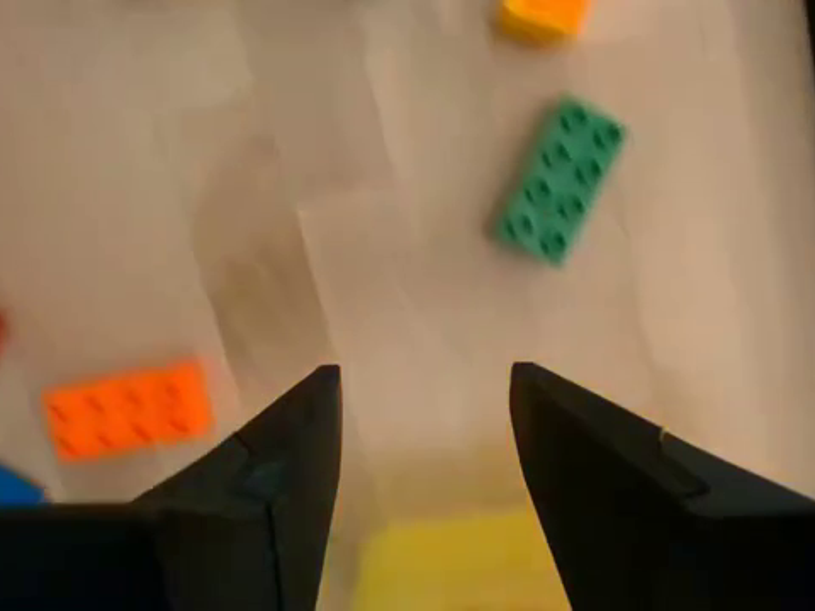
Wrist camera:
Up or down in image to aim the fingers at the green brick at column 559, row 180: up
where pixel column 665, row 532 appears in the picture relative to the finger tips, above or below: below
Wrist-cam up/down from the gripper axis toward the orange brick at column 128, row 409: down
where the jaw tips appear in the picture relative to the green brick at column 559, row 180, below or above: below
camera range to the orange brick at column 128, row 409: 23 centimetres
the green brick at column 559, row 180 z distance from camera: 23 centimetres
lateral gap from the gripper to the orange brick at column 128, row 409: left: 11 centimetres
